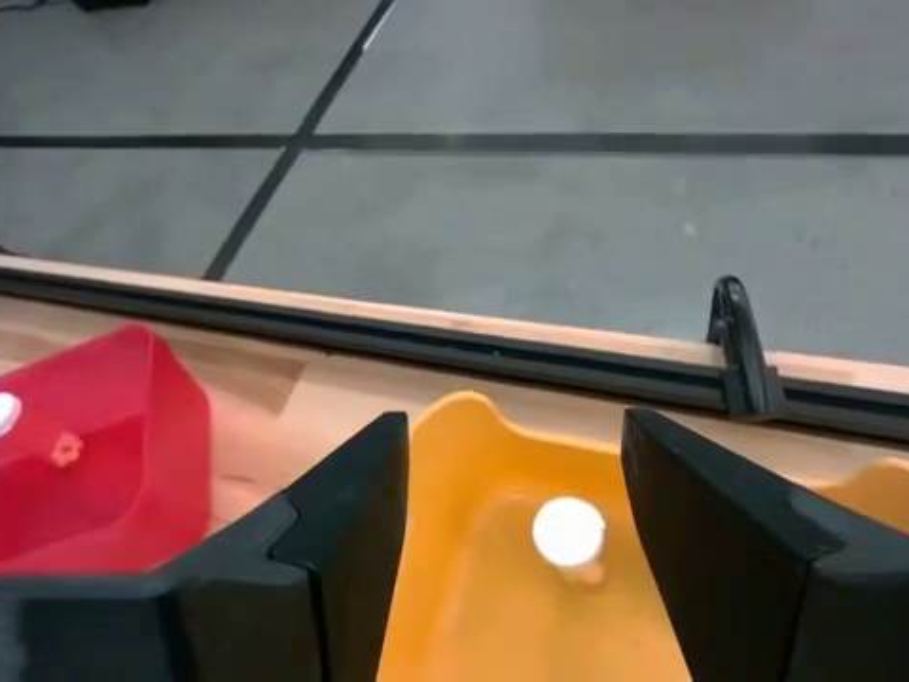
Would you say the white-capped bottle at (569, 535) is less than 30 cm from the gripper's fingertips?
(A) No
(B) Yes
(B) Yes
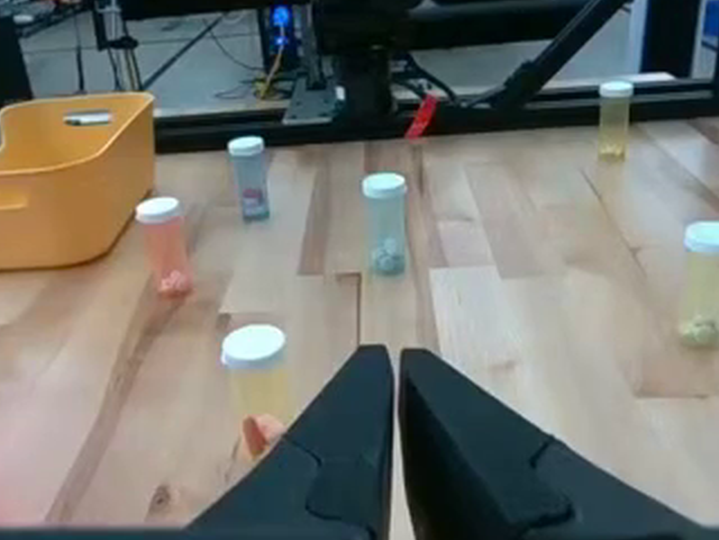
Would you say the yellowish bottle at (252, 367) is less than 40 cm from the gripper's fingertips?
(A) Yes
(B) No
(A) Yes
